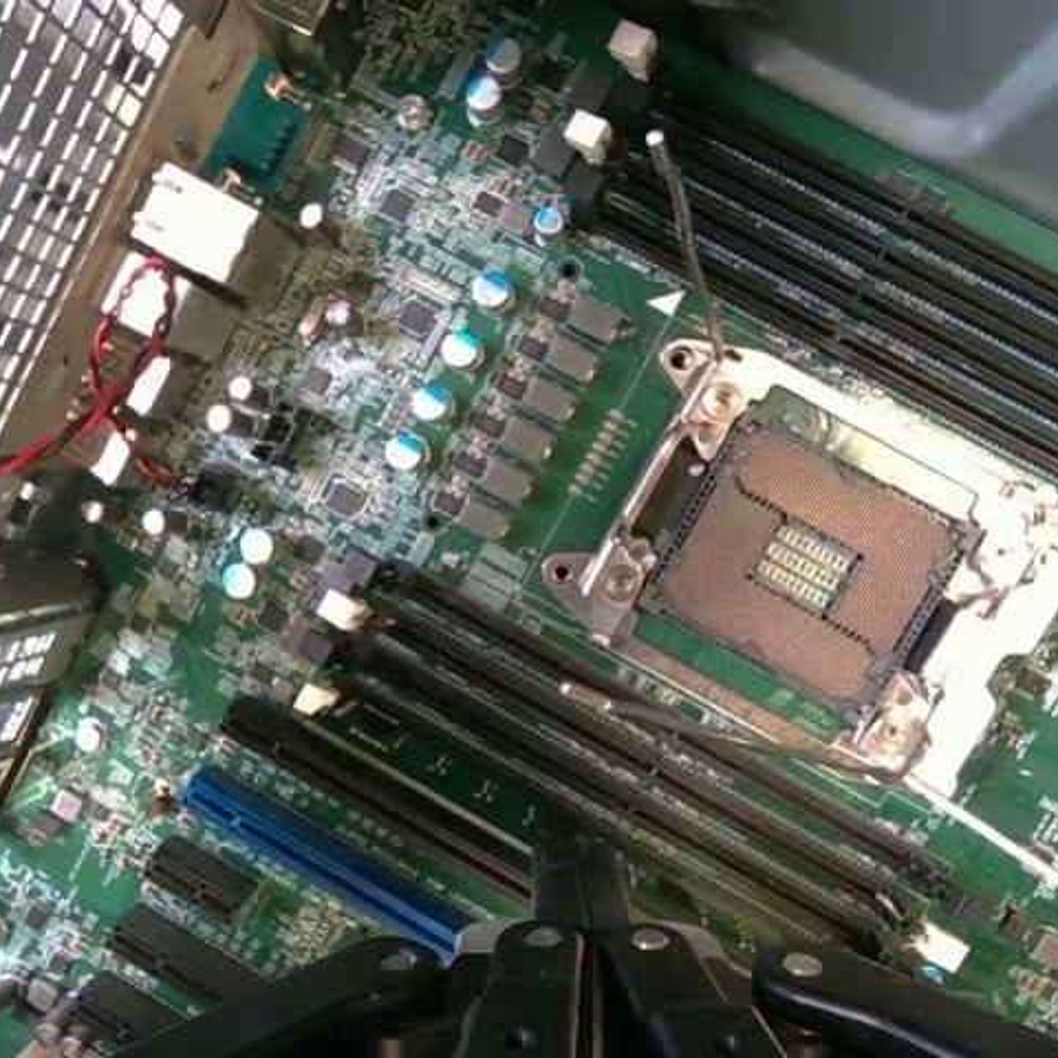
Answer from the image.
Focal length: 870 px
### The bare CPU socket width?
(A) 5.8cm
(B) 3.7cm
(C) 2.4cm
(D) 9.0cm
A

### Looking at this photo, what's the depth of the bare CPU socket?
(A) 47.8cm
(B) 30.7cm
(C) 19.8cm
C

